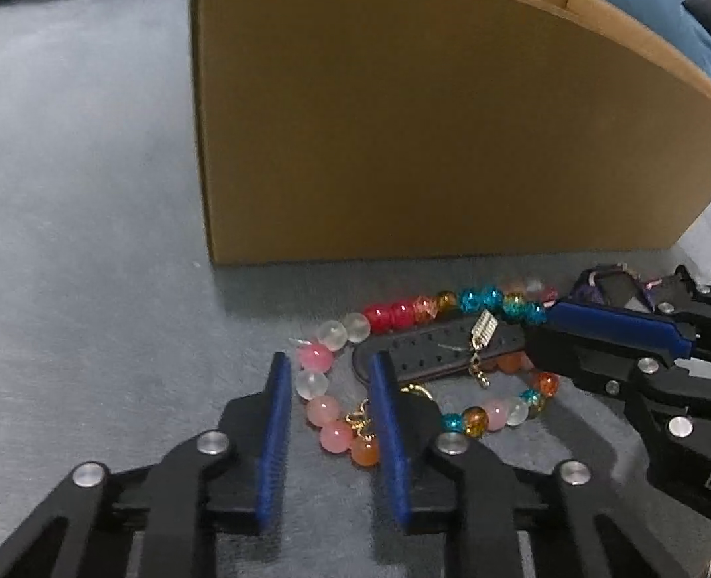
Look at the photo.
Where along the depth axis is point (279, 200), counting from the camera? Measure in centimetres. Depth: 13 cm.
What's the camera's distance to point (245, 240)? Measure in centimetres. It's about 14 cm away.
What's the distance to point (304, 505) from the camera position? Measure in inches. About 4 in from the camera.
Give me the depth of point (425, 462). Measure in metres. Estimated at 0.07 m.
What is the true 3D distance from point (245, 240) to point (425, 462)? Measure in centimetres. 10 cm or so.
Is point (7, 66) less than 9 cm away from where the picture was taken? no
